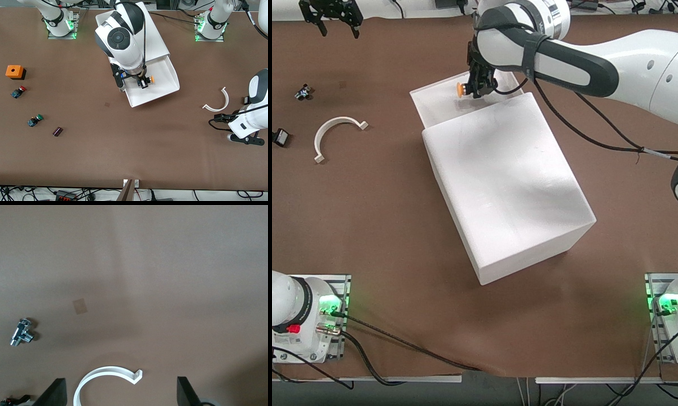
Depth to the white curved strip at (105, 371), please.
Options: 0.400 meters | 0.255 meters
=> 0.400 meters
So how far is the white curved strip at (105, 371) from the point at (123, 246)?
Options: 0.262 meters | 0.522 meters | 1.042 meters
=> 0.262 meters
How much distance separates the camera from the point at (266, 338)?
Options: 0.406 meters | 0.247 meters
=> 0.406 meters
depth from camera for the point at (40, 310)
Options: 0.116 meters | 0.173 meters | 0.383 meters | 0.257 meters
=> 0.383 meters
Find the distance between the point at (123, 246) and the camera.
Options: 0.362 meters | 1.292 meters | 0.684 meters | 0.192 meters
=> 0.362 meters
camera to the point at (244, 231) distance pls
Options: 0.184 meters | 0.362 meters
=> 0.362 meters
Guess how far the point at (240, 321) is from the lens.
Options: 0.397 meters | 0.646 meters | 1.050 meters | 1.708 meters
=> 0.397 meters
